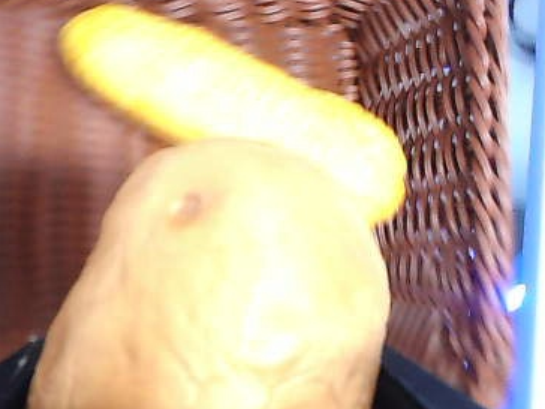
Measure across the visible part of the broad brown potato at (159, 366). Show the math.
Real size ≈ 5.0 cm
Edges: (45, 344), (370, 407)
Size in the image = √((370 - 45)² + (407 - 344)²) = 331 px
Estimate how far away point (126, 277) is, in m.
0.094
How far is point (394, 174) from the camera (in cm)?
25.9
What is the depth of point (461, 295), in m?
0.242
